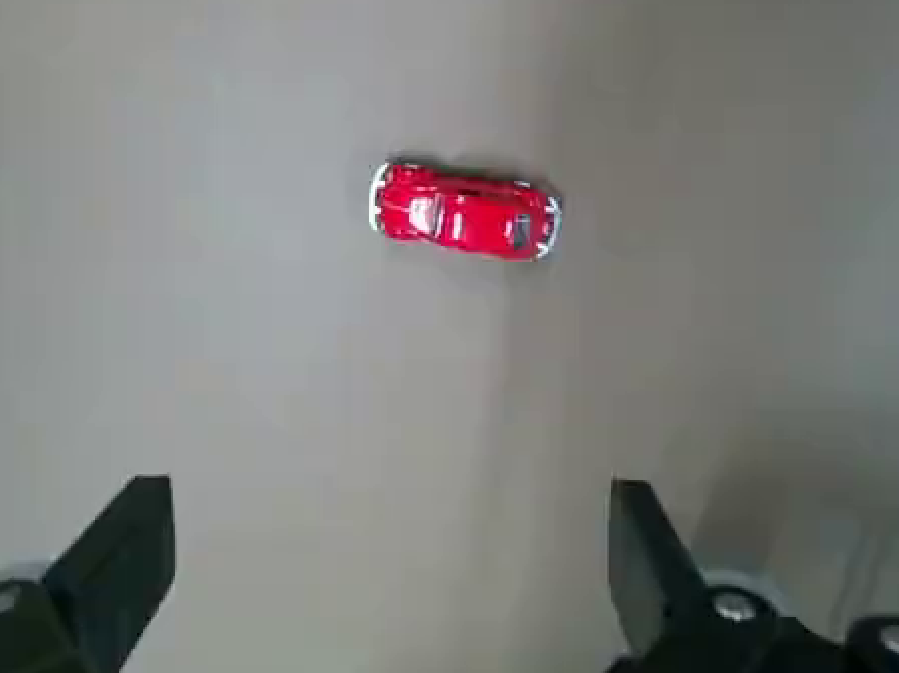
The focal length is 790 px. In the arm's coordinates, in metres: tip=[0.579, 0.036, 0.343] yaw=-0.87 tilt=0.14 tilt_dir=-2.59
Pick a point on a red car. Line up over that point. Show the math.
Red car: pixel (494, 218)
Going straight down, the gripper lands at: (442, 187)
Offset right in the image ≈ 0.031 m
Offset up in the image ≈ -0.018 m
Image right, in the arm's axes = (cos(yaw), sin(yaw)) = (cos(-0.87), sin(-0.87)) = (0.645, -0.764)
Image up, in the arm's axes = (-sin(yaw), cos(yaw)) = (0.764, 0.645)
Move = offset right * image right + offset up * image up = 0.031 * (0.645, -0.764) + (-0.018) * (0.764, 0.645) = (0.006, -0.035) m
Target = tip + move = (0.579, 0.036) + (0.006, -0.035) = (0.585, 0.001) m
Length of the move = sqrt(0.006^2 + (-0.035)^2) = 0.036 m
Lined up before the move (within 0.02 m)? 0.036 >= 0.02, so no
